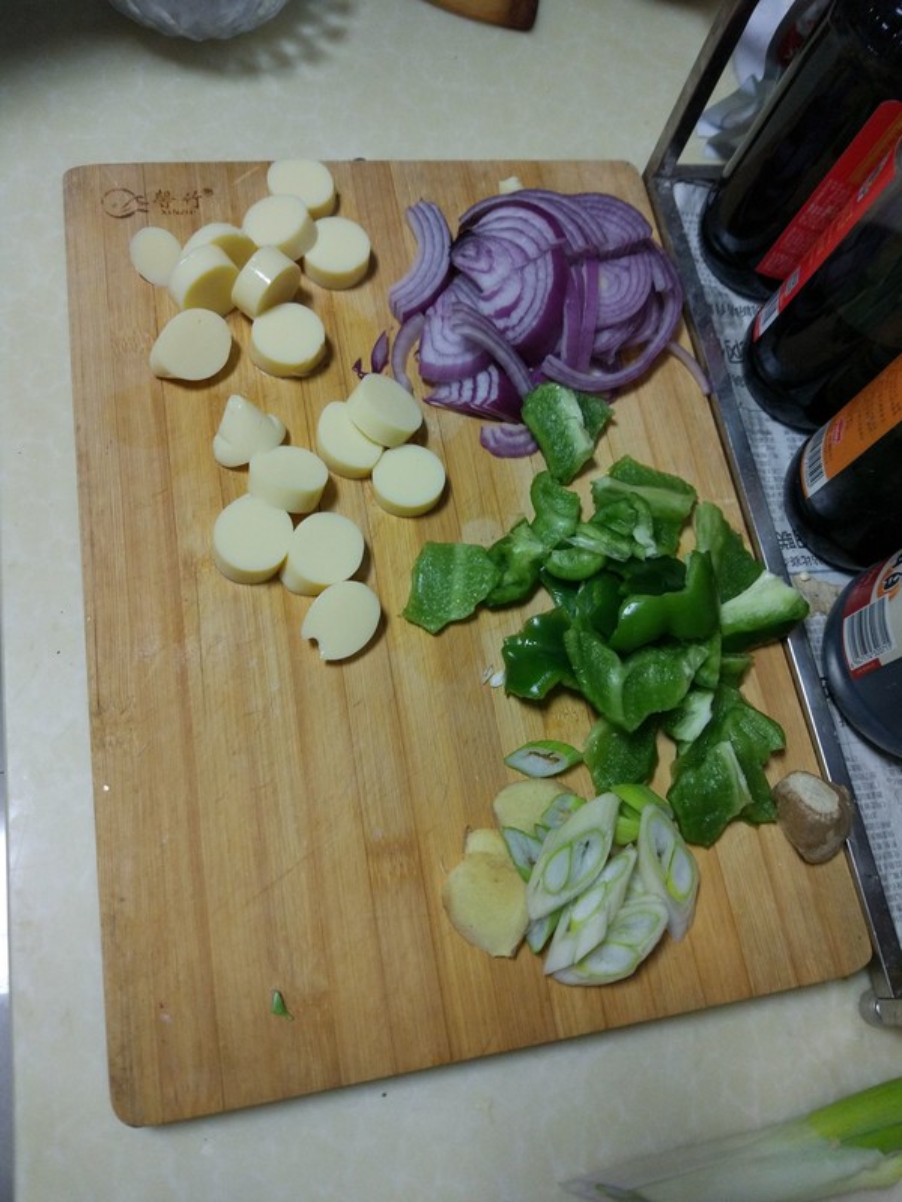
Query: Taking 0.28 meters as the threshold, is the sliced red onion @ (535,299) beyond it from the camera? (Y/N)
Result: Y
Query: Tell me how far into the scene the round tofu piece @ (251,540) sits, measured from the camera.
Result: 46.7 centimeters
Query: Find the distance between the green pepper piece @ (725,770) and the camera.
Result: 46.1 centimeters
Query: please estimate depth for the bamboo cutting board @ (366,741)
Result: 46.3 centimeters
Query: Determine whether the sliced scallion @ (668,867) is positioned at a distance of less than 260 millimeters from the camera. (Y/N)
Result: N
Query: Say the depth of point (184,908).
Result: 43.7 centimeters
